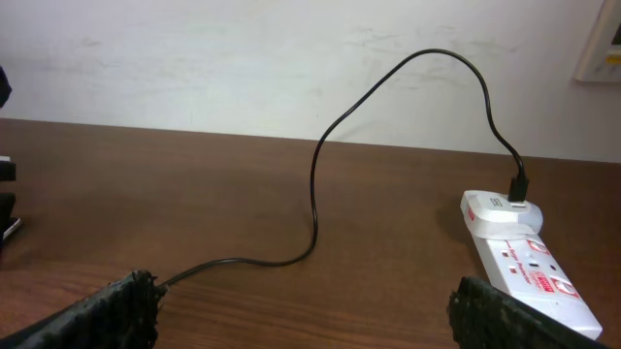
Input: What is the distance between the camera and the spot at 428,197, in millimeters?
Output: 457
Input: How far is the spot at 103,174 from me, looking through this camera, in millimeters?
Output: 504
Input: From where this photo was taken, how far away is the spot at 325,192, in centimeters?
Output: 46.7
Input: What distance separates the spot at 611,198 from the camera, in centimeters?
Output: 46.4
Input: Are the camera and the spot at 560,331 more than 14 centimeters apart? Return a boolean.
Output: False
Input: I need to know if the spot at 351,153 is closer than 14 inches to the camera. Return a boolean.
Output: False
